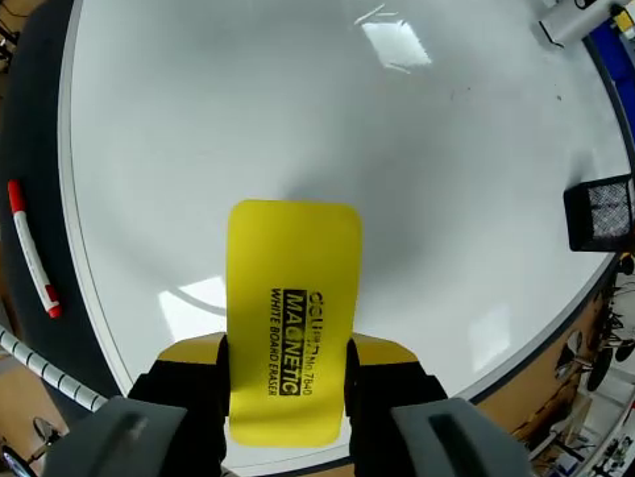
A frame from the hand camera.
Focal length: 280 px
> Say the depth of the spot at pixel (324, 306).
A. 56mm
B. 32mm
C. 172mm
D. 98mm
D. 98mm
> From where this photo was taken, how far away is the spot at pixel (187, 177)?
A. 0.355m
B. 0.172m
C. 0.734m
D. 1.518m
B. 0.172m
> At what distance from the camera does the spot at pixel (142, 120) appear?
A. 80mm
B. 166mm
B. 166mm
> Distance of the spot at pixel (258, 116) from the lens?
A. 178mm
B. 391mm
A. 178mm
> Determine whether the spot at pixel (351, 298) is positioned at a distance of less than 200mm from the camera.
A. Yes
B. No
A. Yes
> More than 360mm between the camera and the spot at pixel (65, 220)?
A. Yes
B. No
B. No
